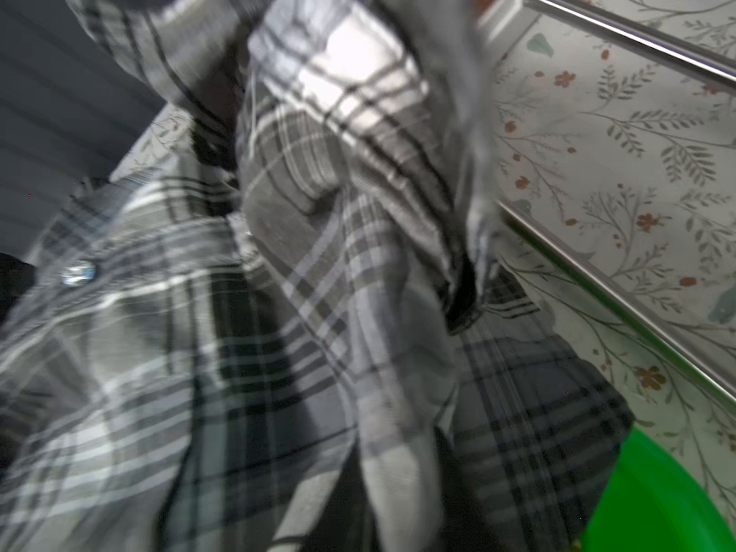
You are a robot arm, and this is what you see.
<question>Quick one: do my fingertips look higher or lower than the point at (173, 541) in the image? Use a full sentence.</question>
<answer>The fingertips are higher in the image.</answer>
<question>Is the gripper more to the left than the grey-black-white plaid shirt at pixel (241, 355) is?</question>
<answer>no</answer>
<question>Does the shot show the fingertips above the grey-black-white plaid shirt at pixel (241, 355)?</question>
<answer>No.</answer>
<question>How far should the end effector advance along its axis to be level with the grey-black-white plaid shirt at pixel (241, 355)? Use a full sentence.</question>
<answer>To be level with the grey-black-white plaid shirt at pixel (241, 355), the gripper must still advance 3.3 cm.</answer>
